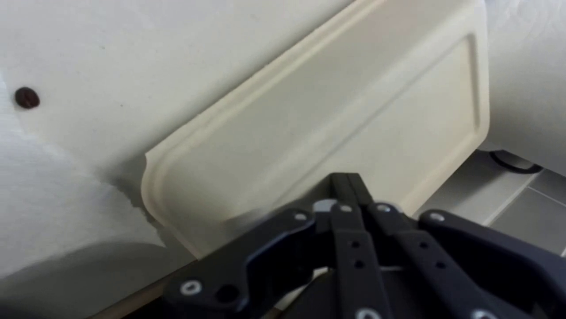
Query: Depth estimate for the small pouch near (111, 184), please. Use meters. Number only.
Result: not in frame
Query: Point to the lid, then give the depth in meters.
Result: (376, 119), 0.167 metres
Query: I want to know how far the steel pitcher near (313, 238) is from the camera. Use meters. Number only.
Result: not visible
